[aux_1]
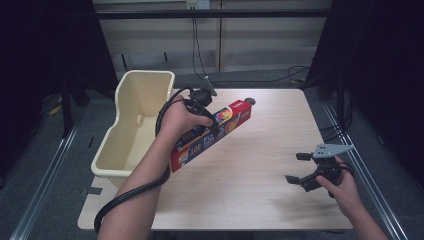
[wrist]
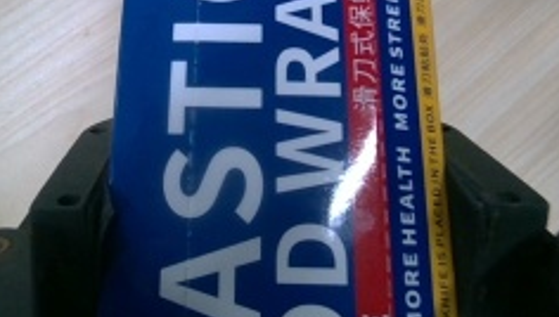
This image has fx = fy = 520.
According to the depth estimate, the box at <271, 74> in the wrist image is 90 millimeters from the camera.
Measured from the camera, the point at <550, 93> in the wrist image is 338 millimeters away.
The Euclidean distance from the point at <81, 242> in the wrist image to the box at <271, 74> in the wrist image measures 42 millimeters.
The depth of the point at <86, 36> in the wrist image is 245 millimeters.
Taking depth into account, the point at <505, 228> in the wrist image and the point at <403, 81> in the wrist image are 28 millimeters apart.
